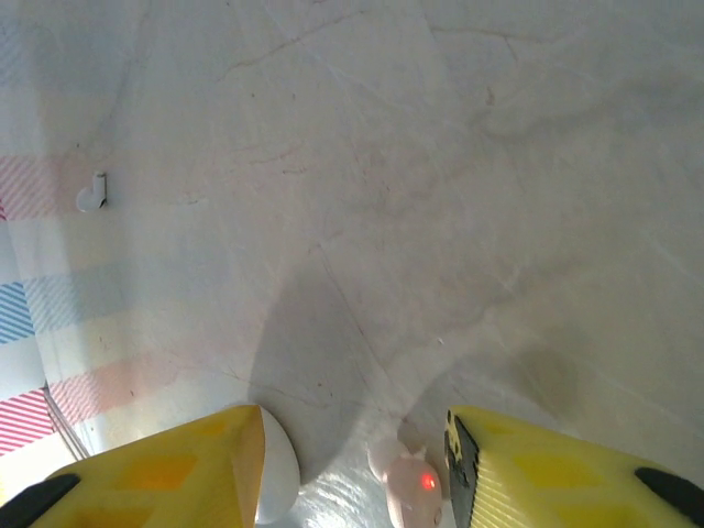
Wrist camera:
**Question:** Estimate the camera's range to the spot at <449, 186>. No need to be exact.
**Answer:** 100 mm

**Question:** How far back from the lens is the spot at <651, 218>? No need to be exact.
**Answer:** 74 mm

**Question:** Work out how far the spot at <558, 105> is from the camera's viewpoint. No need to be exact.
**Answer:** 80 mm

**Question:** Compute the norm of the vector from the spot at <558, 105> to the spot at <492, 237>. No need to be exact.
**Answer:** 29 mm

**Question:** So how far away from us is the spot at <221, 183> in this picture? No need to be exact.
**Answer:** 168 mm

**Question:** How far does the camera sit from the spot at <23, 92>? No need to be exact.
**Answer:** 346 mm

